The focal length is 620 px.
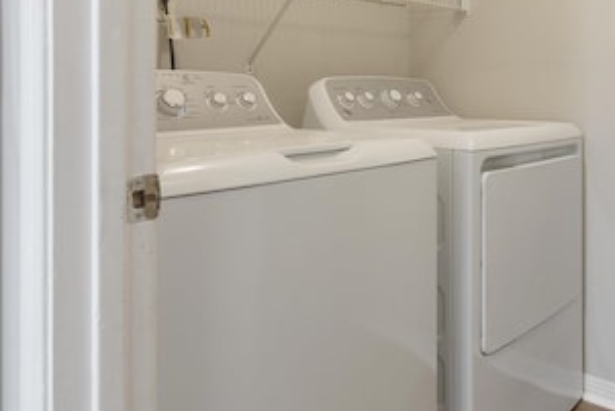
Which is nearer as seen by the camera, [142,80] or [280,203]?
[142,80]

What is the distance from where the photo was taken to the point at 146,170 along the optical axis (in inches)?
34.5

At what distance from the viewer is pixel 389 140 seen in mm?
1375

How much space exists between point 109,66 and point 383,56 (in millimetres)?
1838

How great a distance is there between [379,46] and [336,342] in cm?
155

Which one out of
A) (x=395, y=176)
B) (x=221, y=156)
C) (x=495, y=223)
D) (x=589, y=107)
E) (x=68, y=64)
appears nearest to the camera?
(x=68, y=64)

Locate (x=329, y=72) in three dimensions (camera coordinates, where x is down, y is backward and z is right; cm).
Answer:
(-51, -234, 9)

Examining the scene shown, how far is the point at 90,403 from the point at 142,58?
433 mm

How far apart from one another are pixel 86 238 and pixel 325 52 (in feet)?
5.40

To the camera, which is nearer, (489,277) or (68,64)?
(68,64)

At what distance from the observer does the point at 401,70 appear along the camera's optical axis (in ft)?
8.47

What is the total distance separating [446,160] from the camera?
158 centimetres

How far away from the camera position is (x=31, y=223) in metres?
0.83

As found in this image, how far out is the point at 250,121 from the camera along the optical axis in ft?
5.56

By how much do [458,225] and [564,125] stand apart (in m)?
0.66

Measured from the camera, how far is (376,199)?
1287 millimetres

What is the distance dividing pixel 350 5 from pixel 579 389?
1.64 metres

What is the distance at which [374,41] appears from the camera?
97.1 inches

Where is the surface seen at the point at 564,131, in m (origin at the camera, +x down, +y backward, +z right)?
(-0.23, -1.89, 0.84)

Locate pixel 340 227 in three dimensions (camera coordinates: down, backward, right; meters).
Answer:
(0.04, -1.22, 0.07)

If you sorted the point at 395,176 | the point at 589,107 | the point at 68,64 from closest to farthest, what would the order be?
the point at 68,64, the point at 395,176, the point at 589,107

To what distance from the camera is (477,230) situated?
1.57 meters
